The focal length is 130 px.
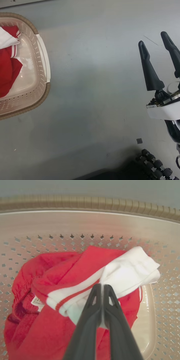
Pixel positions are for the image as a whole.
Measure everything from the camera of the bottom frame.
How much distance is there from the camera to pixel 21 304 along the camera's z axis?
169mm

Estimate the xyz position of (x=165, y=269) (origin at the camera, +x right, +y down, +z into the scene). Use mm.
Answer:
(99, -1, 165)

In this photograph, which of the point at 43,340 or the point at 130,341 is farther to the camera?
the point at 43,340

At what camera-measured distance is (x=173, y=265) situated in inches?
5.98

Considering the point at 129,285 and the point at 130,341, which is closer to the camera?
the point at 130,341

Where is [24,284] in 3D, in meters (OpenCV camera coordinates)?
(-0.078, 0.018, 0.170)

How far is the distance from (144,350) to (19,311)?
191 millimetres

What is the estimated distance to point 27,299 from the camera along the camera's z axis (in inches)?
6.48

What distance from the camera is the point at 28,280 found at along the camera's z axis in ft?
0.554

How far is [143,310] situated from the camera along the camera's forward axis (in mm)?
220

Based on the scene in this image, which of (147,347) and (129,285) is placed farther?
(147,347)

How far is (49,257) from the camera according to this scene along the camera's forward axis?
6.39 inches

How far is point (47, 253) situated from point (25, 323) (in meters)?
0.083

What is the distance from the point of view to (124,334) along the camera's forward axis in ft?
0.198

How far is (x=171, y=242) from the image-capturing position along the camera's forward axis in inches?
5.21

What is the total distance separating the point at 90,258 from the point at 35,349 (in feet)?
0.357

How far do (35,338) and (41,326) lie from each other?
0.014 m
